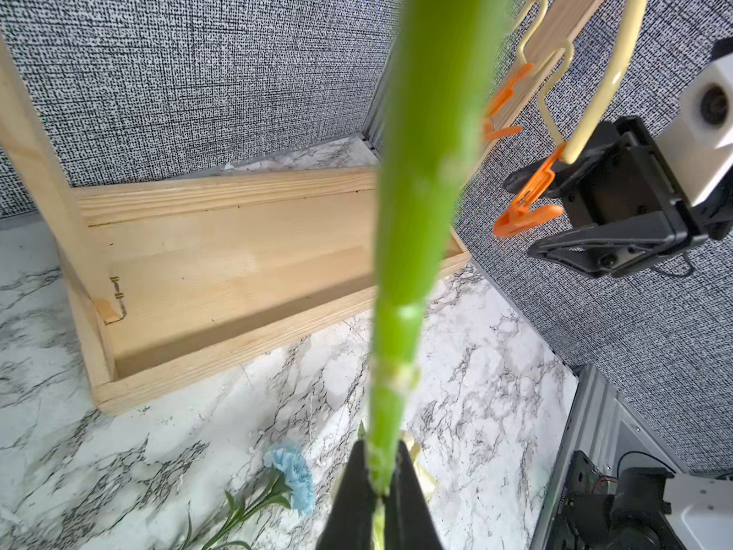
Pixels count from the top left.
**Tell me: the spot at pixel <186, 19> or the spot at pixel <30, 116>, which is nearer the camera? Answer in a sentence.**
Pretty sure it's the spot at pixel <30, 116>.

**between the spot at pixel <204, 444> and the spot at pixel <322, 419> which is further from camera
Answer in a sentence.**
The spot at pixel <322, 419> is the more distant one.

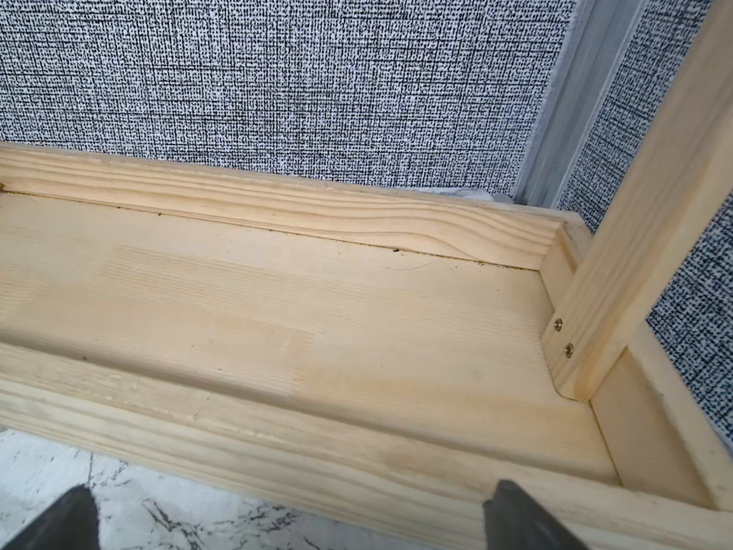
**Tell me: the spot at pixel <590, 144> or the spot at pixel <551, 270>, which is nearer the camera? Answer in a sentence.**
Pretty sure it's the spot at pixel <551, 270>.

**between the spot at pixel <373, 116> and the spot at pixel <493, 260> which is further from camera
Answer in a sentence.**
The spot at pixel <373, 116> is the more distant one.

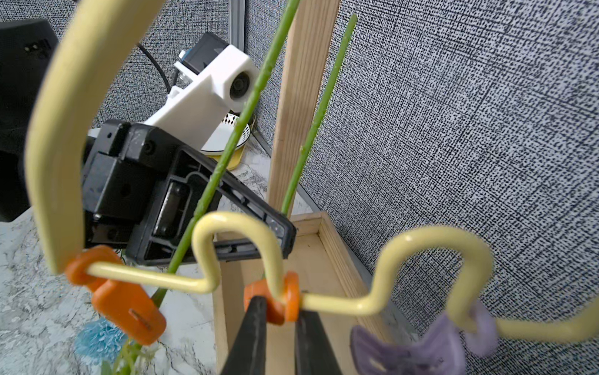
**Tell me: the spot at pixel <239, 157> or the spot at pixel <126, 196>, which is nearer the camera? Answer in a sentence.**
Pretty sure it's the spot at pixel <126, 196>.

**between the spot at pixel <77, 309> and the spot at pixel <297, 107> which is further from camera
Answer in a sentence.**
The spot at pixel <77, 309> is the more distant one.

